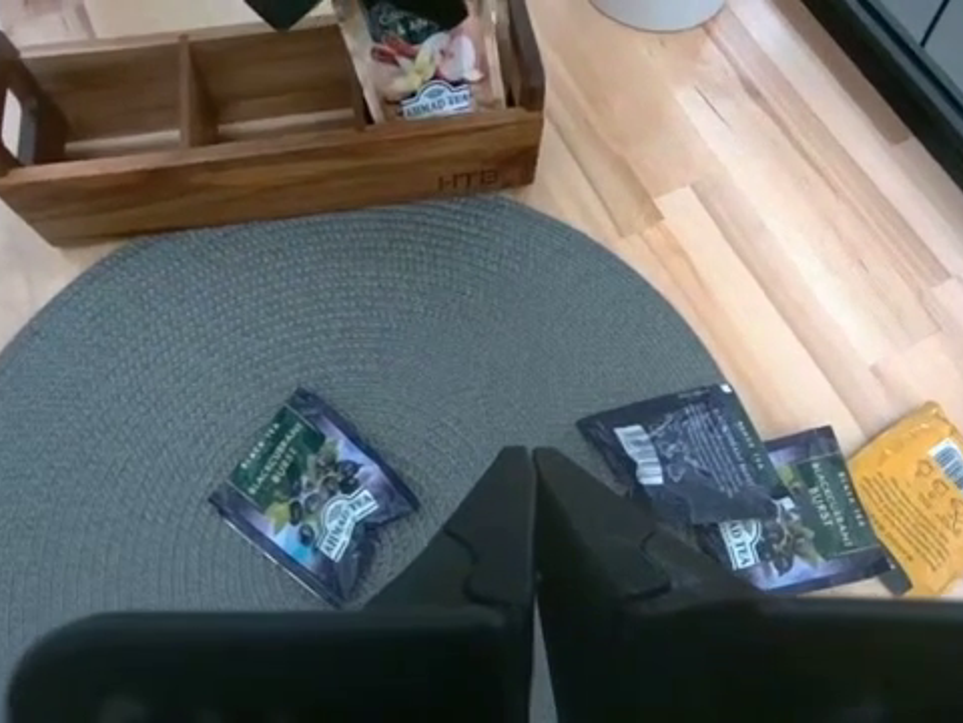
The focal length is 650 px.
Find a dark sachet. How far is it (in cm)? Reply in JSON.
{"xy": [311, 493], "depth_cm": 26.9}
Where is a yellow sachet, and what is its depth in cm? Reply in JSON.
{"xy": [941, 505], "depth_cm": 28.3}
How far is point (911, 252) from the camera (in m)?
0.334
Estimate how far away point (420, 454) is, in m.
0.289
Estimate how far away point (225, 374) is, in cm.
29.8
